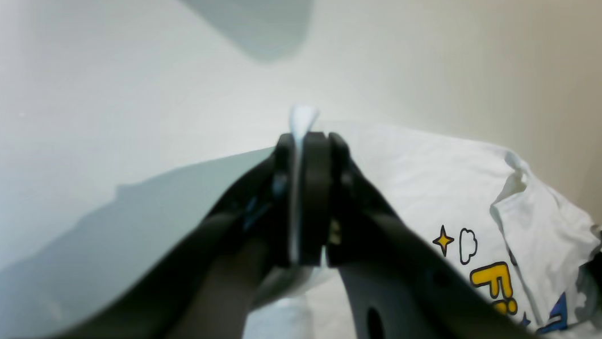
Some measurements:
**Question:** How far does the spot at (x=73, y=87) sit from the spot at (x=21, y=194) in metres?
**Answer:** 0.069 meters

**Question:** the depth at the spot at (x=21, y=194) in metres?
**Answer:** It's roughly 0.177 meters from the lens.

**Question:** How distant is the spot at (x=448, y=251) from the spot at (x=373, y=147) in metres?
**Answer:** Straight line: 0.134 meters.

**Question:** How far from the camera would you say the spot at (x=448, y=251) is in metres?
**Answer:** 0.307 meters.

**Question:** Give an estimate of the distance between the spot at (x=101, y=61) and the spot at (x=20, y=316). Use metres.
**Answer:** Around 0.156 meters, point to point.

**Question:** If I'm looking through this camera, how far away is the spot at (x=20, y=316) in metres?
**Answer:** That's 0.170 meters.

**Question:** What is the depth value of the spot at (x=86, y=87) in metres?
**Answer:** Depth: 0.198 meters.

**Question:** Estimate depth: the spot at (x=101, y=61). Use metres.
**Answer:** Roughly 0.203 meters from the viewpoint.

